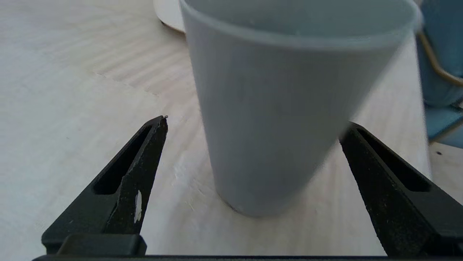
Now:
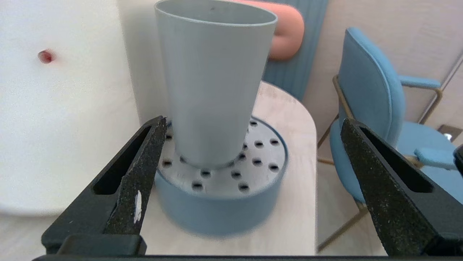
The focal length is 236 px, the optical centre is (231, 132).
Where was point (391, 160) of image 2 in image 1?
on the gripper
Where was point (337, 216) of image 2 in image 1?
hidden
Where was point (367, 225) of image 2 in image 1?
hidden
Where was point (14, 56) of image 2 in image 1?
out of view
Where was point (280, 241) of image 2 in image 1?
[384, 77]
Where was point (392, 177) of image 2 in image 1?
on the gripper
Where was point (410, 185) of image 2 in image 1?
on the gripper
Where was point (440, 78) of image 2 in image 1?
out of view
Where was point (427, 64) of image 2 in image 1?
out of view
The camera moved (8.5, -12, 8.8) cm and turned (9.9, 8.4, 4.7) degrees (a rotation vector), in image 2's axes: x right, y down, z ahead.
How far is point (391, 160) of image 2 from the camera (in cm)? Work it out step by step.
Same point in image 1: it moves with the camera, so can't triangulate
Depth by eye ≈ 9.7 cm
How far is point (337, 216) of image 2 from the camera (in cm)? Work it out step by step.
Same point in image 1: hidden, so can't triangulate
Depth by eye ≈ 110.9 cm
